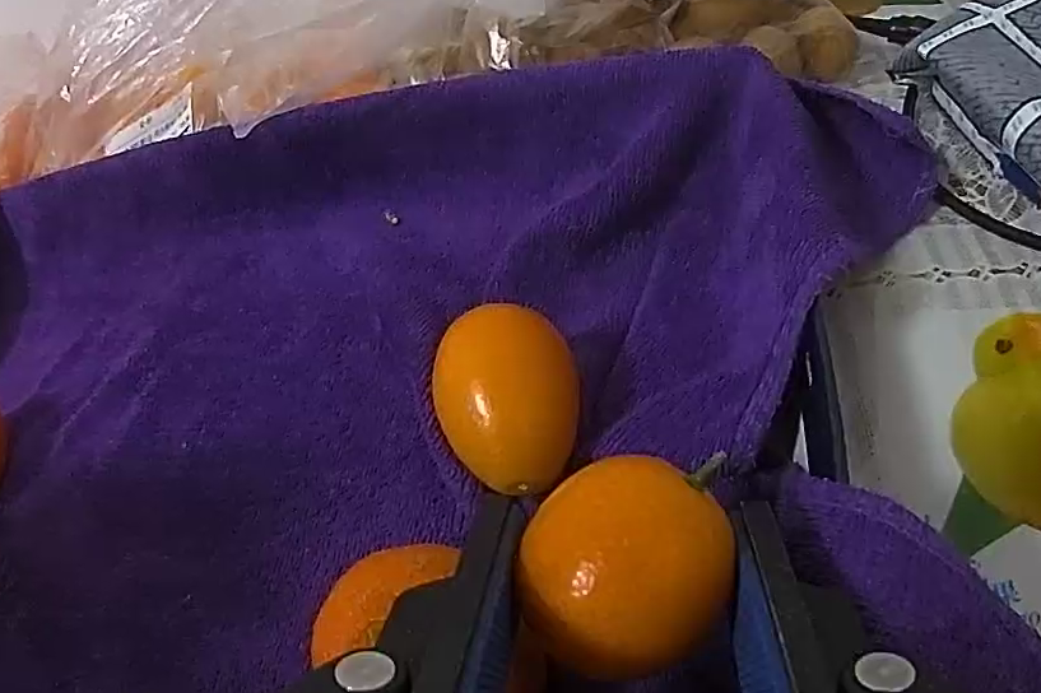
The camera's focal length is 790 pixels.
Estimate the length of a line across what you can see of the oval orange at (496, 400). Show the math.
True size ≈ 3.2 cm
Edges: (431, 400), (580, 400)
Size in pixels = 580 − 431 = 149 px
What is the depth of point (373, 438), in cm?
18.0
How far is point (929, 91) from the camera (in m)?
0.228
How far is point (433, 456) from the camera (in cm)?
17.2
